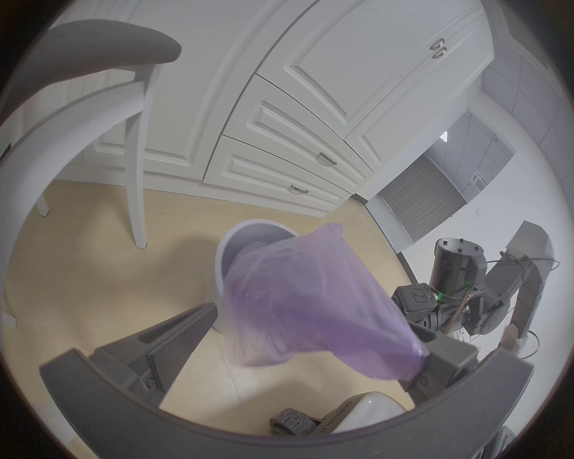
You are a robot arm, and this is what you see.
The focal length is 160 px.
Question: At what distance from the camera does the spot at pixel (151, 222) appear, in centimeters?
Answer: 37

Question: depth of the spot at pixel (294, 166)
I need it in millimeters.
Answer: 566

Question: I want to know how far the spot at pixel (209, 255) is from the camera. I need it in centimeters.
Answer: 44

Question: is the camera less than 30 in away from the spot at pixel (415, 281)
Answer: No.

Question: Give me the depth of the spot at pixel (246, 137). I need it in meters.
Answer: 0.41

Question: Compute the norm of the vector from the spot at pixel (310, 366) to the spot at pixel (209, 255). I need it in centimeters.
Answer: 48

